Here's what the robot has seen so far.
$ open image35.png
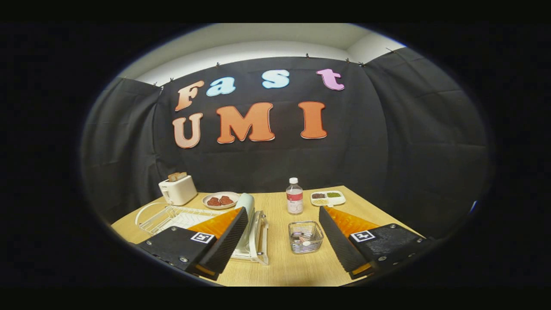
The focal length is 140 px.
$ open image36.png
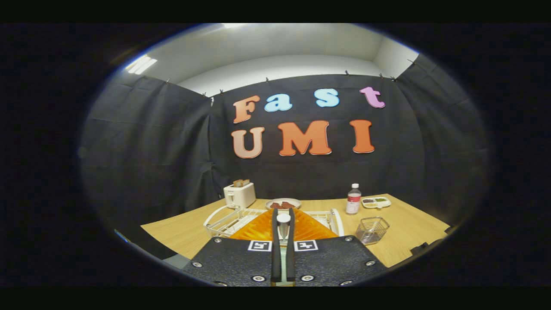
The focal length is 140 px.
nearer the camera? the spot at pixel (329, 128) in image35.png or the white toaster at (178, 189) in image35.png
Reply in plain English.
Between the white toaster at (178, 189) in image35.png and the spot at pixel (329, 128) in image35.png, the nearer to the camera turns out to be the white toaster at (178, 189) in image35.png.
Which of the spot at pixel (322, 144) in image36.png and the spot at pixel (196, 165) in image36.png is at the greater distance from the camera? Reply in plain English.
Of the two, the spot at pixel (322, 144) in image36.png and the spot at pixel (196, 165) in image36.png, the farther is the spot at pixel (196, 165) in image36.png.
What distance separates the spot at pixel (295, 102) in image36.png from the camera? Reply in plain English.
Along the camera's viewing axis, the spot at pixel (295, 102) in image36.png is 91.7 centimeters out.
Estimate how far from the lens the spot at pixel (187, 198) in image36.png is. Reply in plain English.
The spot at pixel (187, 198) in image36.png sits 89.2 centimeters from the camera.
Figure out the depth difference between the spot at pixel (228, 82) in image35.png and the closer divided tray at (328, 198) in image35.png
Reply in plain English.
Taking the divided tray at (328, 198) in image35.png as the reference, the spot at pixel (228, 82) in image35.png is farther away by 10.8 centimeters.
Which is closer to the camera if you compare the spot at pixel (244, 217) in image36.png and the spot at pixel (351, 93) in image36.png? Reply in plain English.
Of the spot at pixel (244, 217) in image36.png and the spot at pixel (351, 93) in image36.png, the one in front from the camera's view is the spot at pixel (244, 217) in image36.png.
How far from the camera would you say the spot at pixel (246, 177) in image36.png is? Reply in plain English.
Measured from the camera, the spot at pixel (246, 177) in image36.png is 99.0 centimeters away.
